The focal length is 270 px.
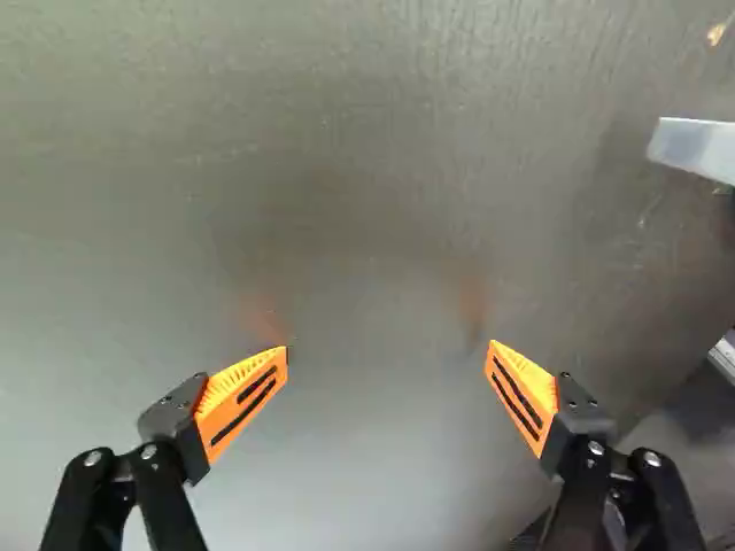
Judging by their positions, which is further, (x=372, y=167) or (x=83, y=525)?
(x=372, y=167)

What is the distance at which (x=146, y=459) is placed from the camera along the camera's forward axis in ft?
0.300

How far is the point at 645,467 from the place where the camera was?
0.093 metres

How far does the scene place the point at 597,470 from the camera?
9.5 cm

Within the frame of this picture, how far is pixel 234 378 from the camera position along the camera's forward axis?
0.139 meters

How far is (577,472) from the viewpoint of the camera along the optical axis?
0.306 feet

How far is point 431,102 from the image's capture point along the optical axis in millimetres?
123

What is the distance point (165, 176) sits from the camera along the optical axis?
4.63 inches

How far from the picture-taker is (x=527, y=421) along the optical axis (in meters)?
0.134

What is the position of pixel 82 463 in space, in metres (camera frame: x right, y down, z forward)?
(-0.100, 0.060, 0.089)

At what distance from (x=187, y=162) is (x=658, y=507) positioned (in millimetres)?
213

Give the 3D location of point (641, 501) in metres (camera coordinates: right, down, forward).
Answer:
(0.094, 0.076, 0.093)

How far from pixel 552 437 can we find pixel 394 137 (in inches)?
5.85

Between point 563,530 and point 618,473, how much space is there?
4.2cm

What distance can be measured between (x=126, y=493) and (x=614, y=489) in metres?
0.180

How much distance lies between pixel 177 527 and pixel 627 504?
0.497 ft

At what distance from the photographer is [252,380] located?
0.147 m

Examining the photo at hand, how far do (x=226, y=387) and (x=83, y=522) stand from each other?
0.201 feet

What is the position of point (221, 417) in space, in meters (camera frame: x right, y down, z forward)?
(-0.070, 0.059, 0.123)
